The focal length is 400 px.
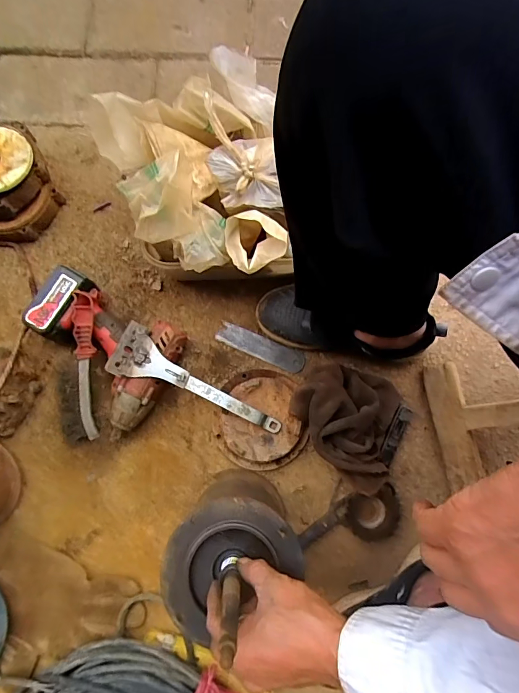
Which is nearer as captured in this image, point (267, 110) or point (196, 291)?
point (267, 110)

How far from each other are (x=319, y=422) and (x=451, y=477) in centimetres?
22.2

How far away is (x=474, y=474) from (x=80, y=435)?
1.945 ft

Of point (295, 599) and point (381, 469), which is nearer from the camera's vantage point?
point (295, 599)

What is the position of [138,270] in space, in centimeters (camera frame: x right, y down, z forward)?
(-20.4, -12.8, 67.0)

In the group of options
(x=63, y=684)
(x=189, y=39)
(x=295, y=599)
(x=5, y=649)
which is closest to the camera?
(x=295, y=599)

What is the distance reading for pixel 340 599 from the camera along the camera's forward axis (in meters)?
0.595

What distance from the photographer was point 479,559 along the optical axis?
208mm

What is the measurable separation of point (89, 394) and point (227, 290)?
0.901 ft

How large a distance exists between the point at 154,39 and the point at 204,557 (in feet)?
2.949

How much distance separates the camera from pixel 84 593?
553 mm

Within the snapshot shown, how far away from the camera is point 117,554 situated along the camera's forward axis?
0.593m

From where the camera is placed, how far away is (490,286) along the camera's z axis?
0.228 metres

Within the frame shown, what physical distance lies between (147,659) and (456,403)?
1.808ft

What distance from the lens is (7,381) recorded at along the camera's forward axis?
585 mm

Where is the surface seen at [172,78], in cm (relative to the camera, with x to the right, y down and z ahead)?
(-16.2, -49.9, 74.1)

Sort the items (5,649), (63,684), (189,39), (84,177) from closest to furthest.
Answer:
(63,684)
(5,649)
(84,177)
(189,39)

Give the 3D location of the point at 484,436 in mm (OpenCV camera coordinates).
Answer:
(361, 145, 637)

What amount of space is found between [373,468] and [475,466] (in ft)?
0.495

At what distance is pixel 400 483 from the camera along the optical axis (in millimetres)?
621

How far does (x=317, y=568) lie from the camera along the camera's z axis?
0.608 m

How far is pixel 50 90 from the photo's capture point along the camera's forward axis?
29.20 inches
